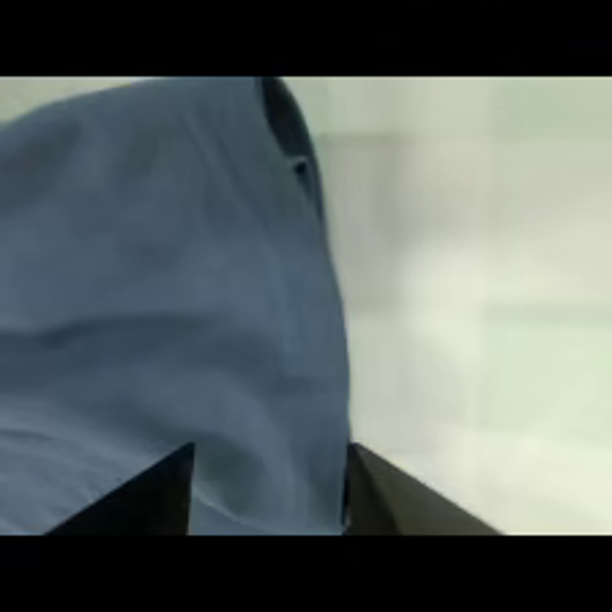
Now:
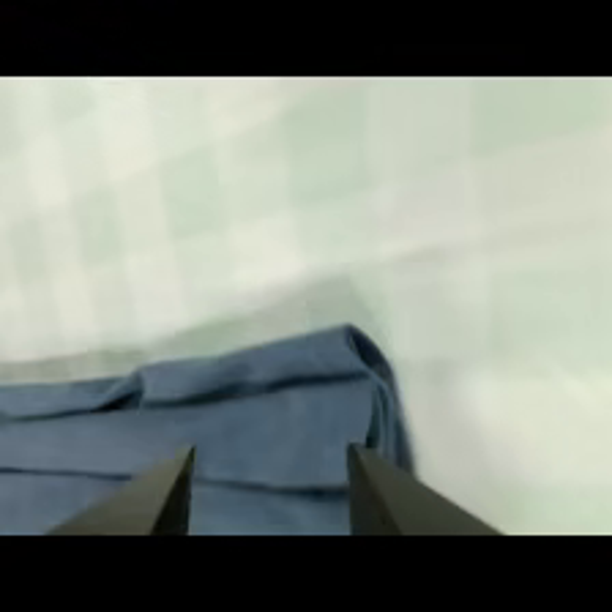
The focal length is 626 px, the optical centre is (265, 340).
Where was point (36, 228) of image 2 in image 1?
out of view
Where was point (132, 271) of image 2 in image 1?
out of view
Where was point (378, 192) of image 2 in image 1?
out of view
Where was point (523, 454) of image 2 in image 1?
[485, 267]
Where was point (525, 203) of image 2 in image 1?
out of view
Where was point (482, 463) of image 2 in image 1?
[426, 280]
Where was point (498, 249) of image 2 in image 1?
out of view
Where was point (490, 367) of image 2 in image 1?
[459, 143]
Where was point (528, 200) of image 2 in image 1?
out of view
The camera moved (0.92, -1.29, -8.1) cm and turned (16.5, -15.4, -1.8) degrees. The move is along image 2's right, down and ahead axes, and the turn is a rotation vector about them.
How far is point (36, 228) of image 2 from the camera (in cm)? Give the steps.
Match in image 1: out of view, so can't triangulate
Depth by eye ≈ 38.9 cm
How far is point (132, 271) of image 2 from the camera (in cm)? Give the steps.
Match in image 1: out of view, so can't triangulate
Depth by eye ≈ 34.0 cm
